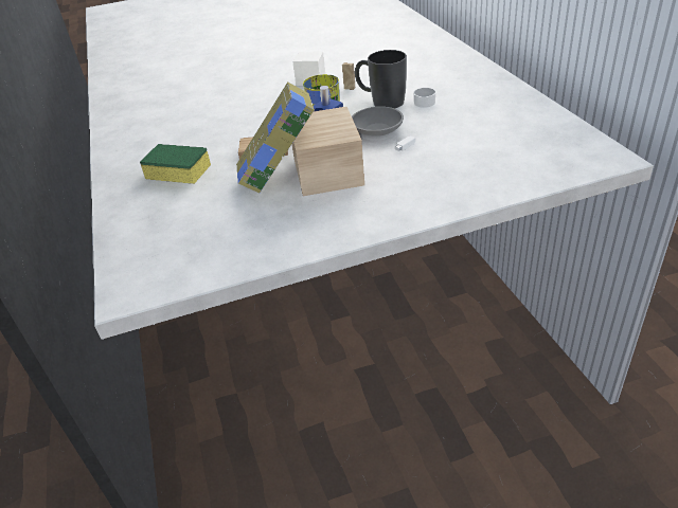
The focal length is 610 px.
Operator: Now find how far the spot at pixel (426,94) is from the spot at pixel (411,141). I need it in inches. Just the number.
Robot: 7.8
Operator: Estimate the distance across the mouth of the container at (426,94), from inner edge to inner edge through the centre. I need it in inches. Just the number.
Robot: 1.7
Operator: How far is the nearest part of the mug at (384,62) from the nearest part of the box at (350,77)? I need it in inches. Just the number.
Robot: 1.5
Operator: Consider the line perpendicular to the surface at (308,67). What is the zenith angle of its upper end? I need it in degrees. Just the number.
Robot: 89
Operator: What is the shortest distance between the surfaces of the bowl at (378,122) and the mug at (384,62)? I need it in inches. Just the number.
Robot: 1.4
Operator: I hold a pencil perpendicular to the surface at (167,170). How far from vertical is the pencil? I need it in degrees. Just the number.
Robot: 89
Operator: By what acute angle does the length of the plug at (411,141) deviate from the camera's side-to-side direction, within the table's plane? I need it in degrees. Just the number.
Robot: 45
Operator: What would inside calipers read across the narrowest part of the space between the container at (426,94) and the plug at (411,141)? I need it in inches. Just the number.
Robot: 5.4
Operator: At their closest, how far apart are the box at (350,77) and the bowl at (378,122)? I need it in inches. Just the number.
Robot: 5.8
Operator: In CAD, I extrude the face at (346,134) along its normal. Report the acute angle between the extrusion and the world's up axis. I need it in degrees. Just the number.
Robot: 0
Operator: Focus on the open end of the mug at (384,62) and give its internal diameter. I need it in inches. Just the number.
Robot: 2.8
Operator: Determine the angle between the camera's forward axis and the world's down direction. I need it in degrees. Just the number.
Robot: 51
